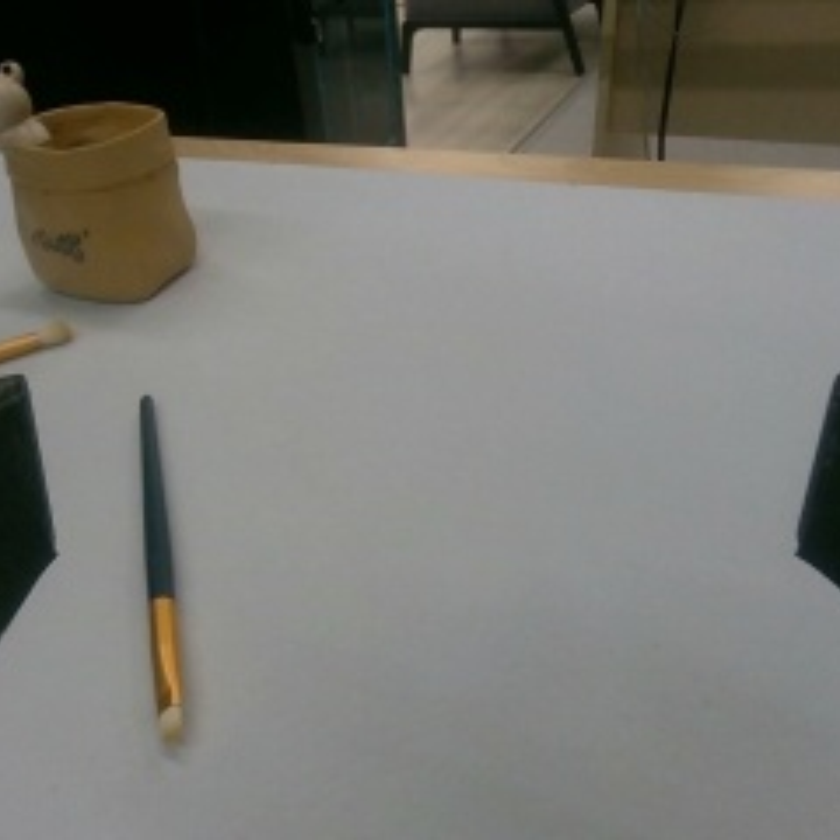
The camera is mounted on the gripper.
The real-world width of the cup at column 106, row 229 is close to 0.08 meters.
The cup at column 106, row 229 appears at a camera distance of 0.35 meters.
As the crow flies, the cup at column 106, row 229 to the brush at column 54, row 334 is 0.05 meters.
